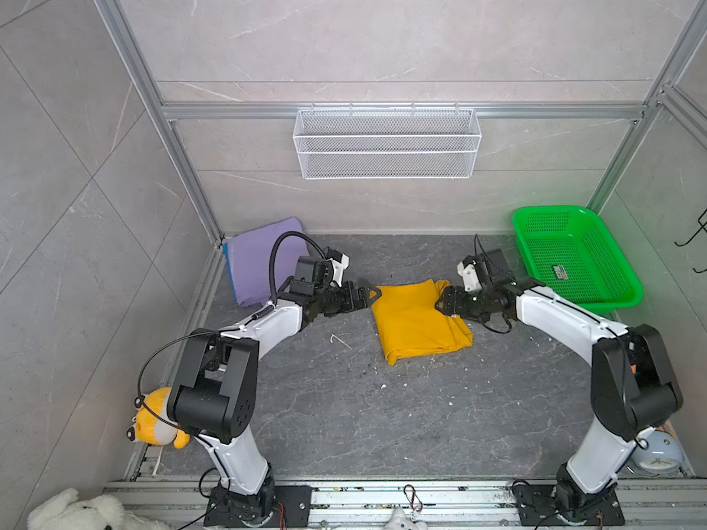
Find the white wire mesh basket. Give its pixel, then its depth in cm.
(326, 148), 90.0 cm
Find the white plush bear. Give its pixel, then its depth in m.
(65, 526), 0.557 m
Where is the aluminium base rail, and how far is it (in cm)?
(335, 506), 76.2 cm
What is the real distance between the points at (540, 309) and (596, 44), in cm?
64.1
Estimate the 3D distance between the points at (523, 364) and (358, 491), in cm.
48.7
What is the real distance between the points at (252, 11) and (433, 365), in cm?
88.1
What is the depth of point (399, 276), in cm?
112.2
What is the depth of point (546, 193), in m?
1.150
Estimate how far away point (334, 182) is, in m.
1.112
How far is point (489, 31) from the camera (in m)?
0.814
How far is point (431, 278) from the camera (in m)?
1.094
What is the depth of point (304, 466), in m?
0.800
